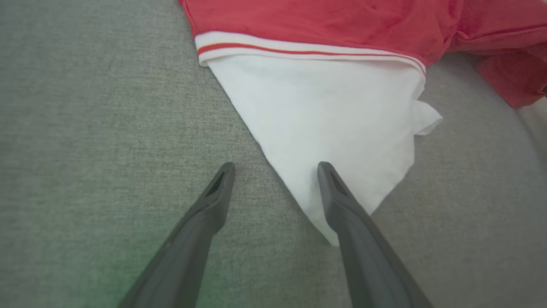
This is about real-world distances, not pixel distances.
Operator: distance point 328,177 and point 243,168
Robot: About 4.3 cm
Operator: Is point 216,96 at less than 20 cm from the camera? Yes or no?
Robot: Yes
Operator: Tell me the distance between point 318,234 and point 132,253.
Robot: About 8.6 cm
Operator: What's the distance to point 202,233 from the camera position?
Robot: About 7.1 cm
Operator: Tell me the distance from the viewpoint to point 328,177.
Robot: About 9.4 cm
Operator: What depth does the camera see point 132,253 at?
Robot: About 8.3 cm
Operator: Please determine how far apart point 202,233 and point 188,55 are.
Robot: About 9.9 cm
